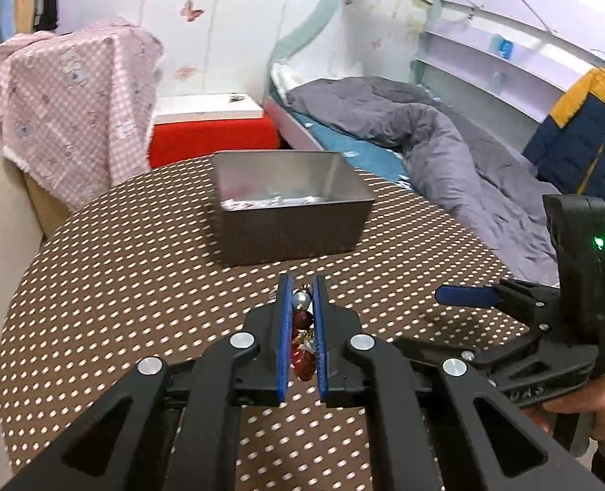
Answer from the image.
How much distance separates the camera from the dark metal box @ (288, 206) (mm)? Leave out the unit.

236

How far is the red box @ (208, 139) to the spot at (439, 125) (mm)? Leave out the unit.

1047

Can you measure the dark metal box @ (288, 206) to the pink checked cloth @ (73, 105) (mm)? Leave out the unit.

885

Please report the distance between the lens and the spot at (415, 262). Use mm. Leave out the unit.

317

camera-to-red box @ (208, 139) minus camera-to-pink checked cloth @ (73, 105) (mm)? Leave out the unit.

701

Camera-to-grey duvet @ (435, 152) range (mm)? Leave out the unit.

911

